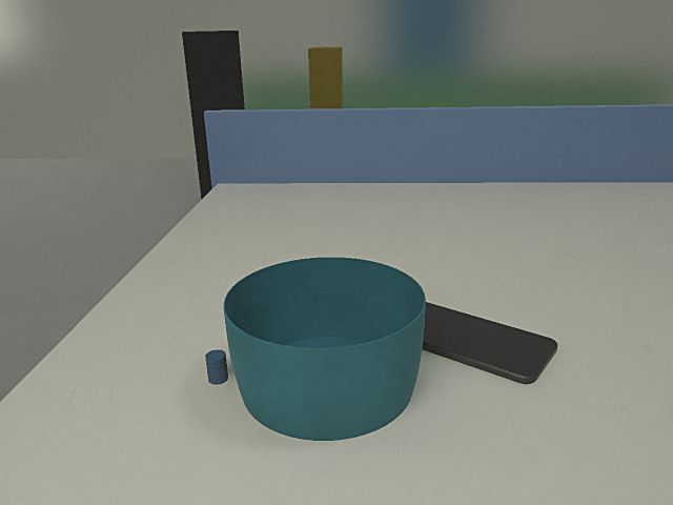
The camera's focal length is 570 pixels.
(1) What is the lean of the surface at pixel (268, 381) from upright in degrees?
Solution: ~3°
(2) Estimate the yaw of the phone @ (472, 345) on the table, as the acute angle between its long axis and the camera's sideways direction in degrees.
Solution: ~37°
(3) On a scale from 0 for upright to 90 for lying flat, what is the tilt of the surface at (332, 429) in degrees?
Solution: ~11°
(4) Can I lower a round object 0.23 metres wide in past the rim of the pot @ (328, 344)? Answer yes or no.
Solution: no
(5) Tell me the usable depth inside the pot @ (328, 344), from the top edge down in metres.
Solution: ~0.08 metres
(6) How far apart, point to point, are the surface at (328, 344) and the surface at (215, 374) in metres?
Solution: ~0.11 metres
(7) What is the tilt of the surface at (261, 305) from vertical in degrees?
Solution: ~3°
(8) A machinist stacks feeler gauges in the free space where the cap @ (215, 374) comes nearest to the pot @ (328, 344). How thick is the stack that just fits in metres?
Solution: ~0.01 metres
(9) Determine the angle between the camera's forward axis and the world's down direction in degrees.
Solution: ~68°
